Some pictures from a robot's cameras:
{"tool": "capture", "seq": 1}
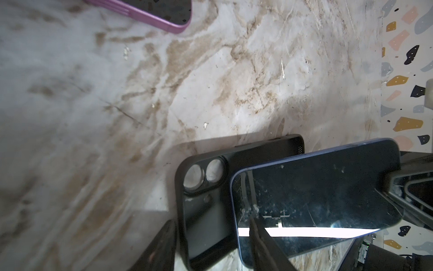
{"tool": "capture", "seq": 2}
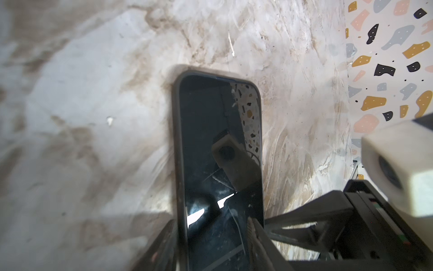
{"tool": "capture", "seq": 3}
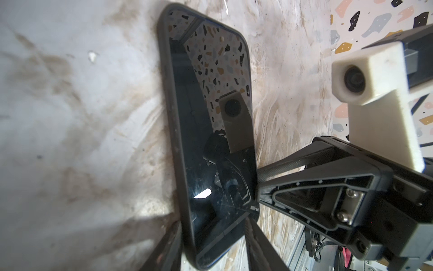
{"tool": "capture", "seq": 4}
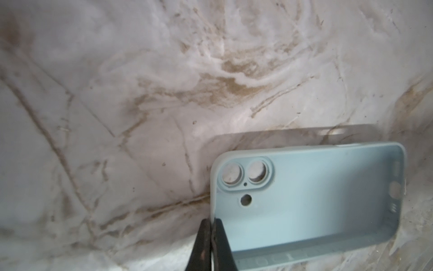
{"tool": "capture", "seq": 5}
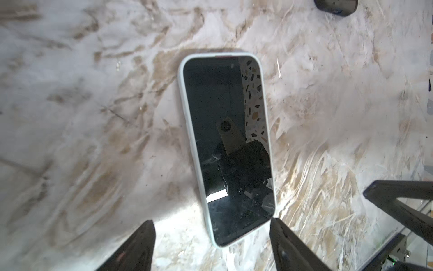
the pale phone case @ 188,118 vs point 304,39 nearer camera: the pale phone case @ 188,118
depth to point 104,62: 0.097 metres
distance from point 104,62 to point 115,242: 0.112 metres
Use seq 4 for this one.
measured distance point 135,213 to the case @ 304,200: 0.117 metres
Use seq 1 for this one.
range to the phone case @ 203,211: 0.108 metres
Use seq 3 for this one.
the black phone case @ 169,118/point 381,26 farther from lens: point 381,26
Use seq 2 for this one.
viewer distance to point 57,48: 0.065 metres
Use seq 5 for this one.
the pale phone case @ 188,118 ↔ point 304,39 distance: 0.162 metres
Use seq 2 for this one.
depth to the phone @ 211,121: 0.105 metres
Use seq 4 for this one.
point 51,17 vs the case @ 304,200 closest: point 51,17
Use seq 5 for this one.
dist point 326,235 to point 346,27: 0.267 metres
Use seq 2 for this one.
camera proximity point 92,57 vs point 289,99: point 92,57
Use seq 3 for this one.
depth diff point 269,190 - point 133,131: 0.048 metres
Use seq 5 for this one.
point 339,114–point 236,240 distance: 0.207 metres
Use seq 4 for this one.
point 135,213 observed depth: 0.089 metres
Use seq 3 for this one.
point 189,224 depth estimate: 0.094 metres
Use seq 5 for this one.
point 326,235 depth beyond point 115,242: 0.111 metres
